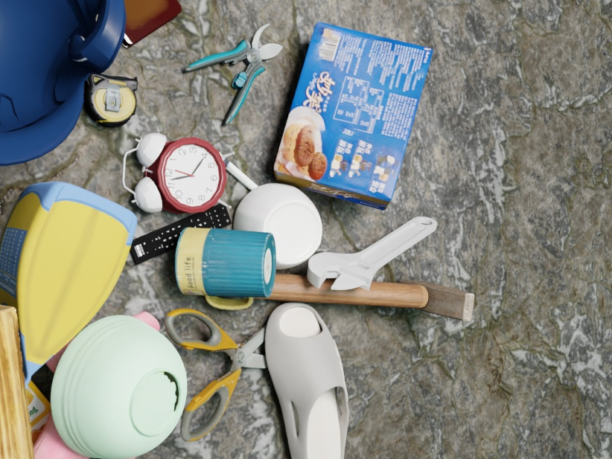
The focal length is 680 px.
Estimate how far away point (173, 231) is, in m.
0.856
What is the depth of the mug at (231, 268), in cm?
83.2
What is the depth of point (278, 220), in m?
0.849
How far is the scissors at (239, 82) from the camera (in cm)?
87.3
